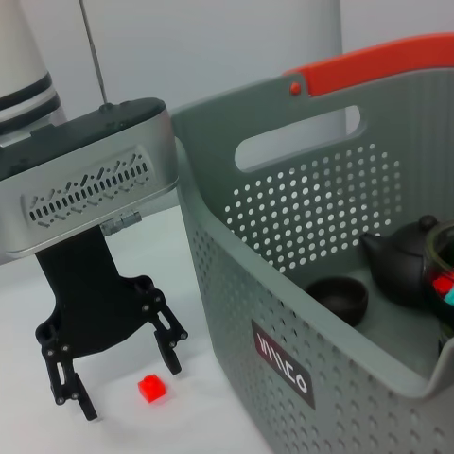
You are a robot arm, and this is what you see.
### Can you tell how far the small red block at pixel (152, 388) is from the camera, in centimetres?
approximately 42.3 centimetres

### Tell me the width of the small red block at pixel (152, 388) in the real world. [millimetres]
approximately 17 millimetres

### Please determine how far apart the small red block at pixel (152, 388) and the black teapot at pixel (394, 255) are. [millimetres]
approximately 213 millimetres

